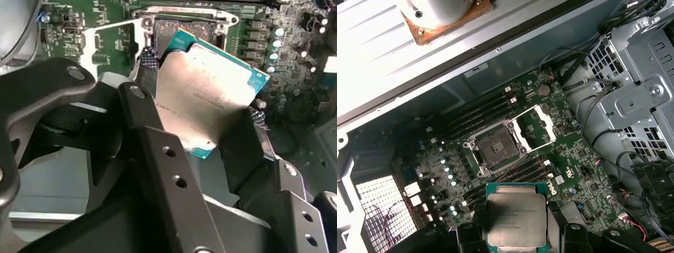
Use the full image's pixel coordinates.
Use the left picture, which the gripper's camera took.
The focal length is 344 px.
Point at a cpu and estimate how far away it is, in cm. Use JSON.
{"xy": [210, 94], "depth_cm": 14.4}
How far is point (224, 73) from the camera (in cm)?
14.0
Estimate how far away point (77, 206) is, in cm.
29.3
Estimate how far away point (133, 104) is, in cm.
10.4
